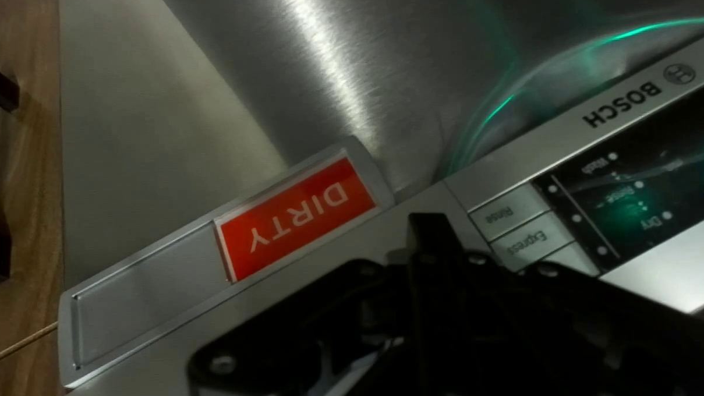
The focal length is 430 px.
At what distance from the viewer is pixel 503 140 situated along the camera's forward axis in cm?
20.4

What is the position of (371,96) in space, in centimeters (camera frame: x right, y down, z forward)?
(1.1, -5.8, 24.3)

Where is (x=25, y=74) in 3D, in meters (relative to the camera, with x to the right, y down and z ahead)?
(-0.317, -0.120, 0.412)

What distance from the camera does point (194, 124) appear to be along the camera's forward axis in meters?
0.272

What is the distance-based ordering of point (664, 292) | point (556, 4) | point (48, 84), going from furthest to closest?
point (48, 84) > point (556, 4) > point (664, 292)

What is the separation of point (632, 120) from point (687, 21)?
7.8cm

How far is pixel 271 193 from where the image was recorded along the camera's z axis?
0.221 m

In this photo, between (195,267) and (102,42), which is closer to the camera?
(195,267)

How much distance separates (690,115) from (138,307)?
260 millimetres

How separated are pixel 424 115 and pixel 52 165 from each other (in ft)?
0.947

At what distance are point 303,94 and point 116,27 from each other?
0.221 meters

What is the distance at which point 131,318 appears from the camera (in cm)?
20.4

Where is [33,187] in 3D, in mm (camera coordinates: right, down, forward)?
(-240, -8, 320)

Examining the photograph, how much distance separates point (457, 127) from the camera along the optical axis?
0.708 feet

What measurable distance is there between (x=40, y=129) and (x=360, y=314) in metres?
0.368

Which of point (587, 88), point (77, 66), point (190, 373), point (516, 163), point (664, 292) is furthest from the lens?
point (77, 66)

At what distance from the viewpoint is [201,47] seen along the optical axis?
315 mm

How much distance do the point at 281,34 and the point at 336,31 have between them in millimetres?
42

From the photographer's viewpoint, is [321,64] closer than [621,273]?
No

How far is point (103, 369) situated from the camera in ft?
0.634

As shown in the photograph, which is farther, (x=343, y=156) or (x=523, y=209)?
(x=343, y=156)

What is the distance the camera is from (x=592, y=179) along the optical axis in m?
0.175

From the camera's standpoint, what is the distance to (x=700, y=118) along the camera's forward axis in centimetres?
17.6
